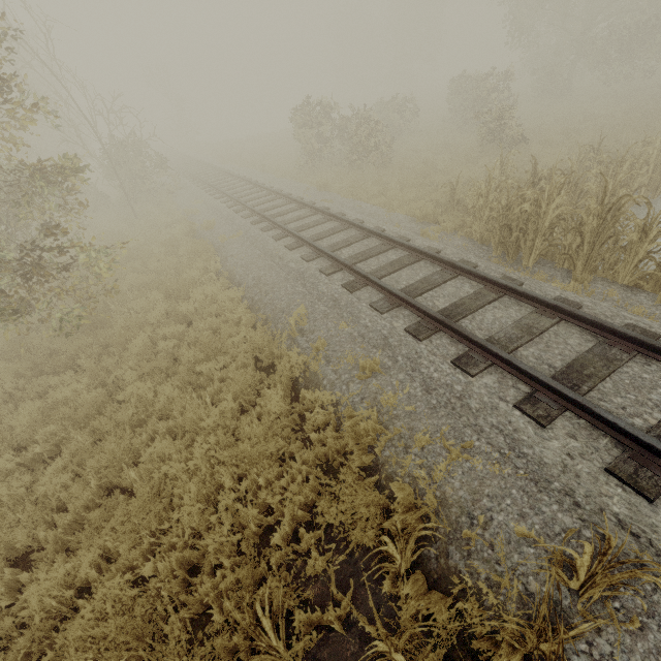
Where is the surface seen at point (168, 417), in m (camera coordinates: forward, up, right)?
(5.82, -1.54, -2.85)

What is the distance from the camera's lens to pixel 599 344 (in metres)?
4.66

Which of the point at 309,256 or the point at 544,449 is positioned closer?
the point at 544,449

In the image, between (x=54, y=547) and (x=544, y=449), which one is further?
(x=54, y=547)

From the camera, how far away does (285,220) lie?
36.6ft

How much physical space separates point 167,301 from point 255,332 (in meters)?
3.12

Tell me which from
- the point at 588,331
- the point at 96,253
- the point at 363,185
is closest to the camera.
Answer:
the point at 588,331

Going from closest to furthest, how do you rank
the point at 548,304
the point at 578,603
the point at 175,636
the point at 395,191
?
1. the point at 578,603
2. the point at 175,636
3. the point at 548,304
4. the point at 395,191

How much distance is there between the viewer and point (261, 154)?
25484 millimetres

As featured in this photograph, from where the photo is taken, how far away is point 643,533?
9.72 feet

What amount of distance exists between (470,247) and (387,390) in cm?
492

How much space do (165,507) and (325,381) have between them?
2.76 meters

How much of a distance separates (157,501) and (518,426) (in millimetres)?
4562

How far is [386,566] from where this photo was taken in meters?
3.31

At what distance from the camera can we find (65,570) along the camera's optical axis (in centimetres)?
395

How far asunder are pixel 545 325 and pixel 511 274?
1743mm

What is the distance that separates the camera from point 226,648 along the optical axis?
314 cm

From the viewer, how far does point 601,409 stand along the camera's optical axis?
3684 mm

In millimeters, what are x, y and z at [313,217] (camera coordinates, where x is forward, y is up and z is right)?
(11109, 3801, -573)

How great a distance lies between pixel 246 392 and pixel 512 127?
17.0 metres

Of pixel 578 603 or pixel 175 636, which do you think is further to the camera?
pixel 175 636

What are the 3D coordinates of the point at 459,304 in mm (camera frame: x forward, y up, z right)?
(5922, 472, 2304)

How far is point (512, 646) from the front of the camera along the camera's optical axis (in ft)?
9.00
